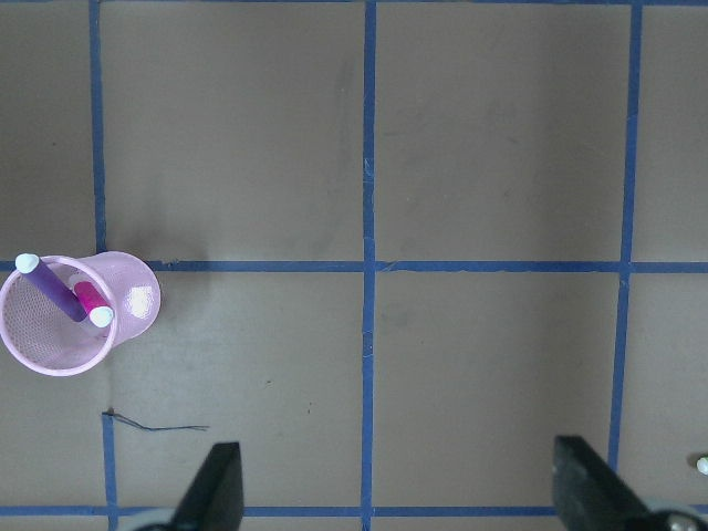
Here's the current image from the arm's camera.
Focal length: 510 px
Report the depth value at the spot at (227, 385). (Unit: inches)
19.0 inches
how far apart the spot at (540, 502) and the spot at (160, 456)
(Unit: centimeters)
37.1 centimeters
